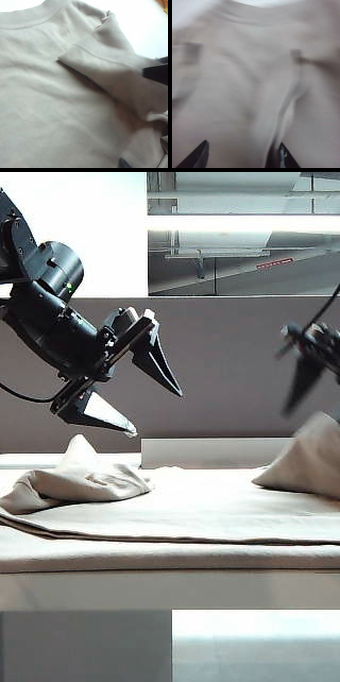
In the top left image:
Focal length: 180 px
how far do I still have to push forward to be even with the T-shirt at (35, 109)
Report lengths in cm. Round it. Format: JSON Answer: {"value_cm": 12}
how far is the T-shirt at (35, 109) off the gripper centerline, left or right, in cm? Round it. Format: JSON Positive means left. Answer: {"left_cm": 3}
